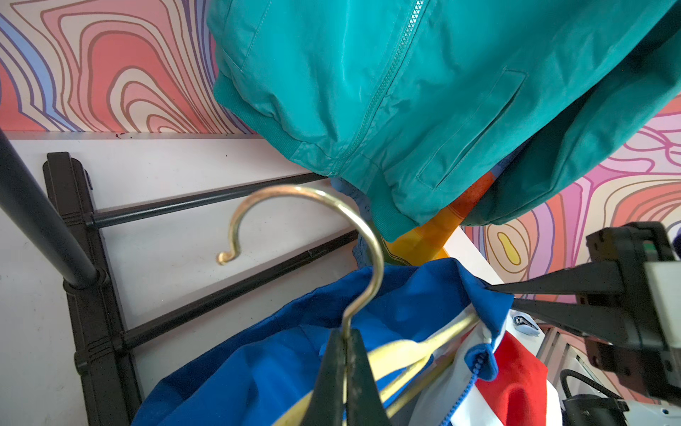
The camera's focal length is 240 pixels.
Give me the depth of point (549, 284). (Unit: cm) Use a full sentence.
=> The camera sees point (549, 284) at a depth of 17.9 centimetres.
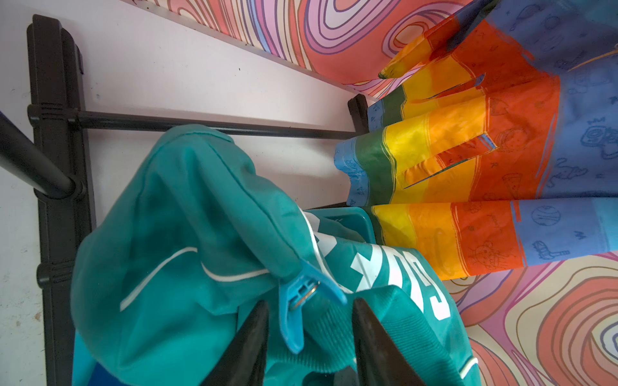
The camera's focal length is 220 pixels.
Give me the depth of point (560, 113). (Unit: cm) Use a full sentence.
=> The camera sees point (560, 113) at a depth of 20.3 centimetres.
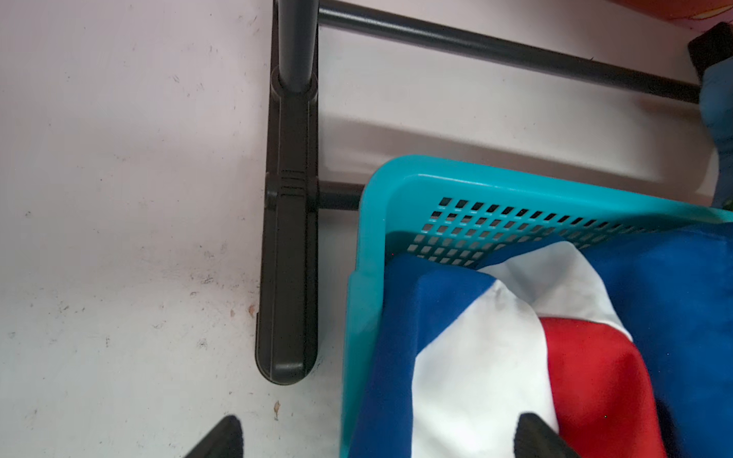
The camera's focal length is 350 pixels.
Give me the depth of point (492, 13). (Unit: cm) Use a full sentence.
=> The camera sees point (492, 13) at a depth of 39.5 centimetres.
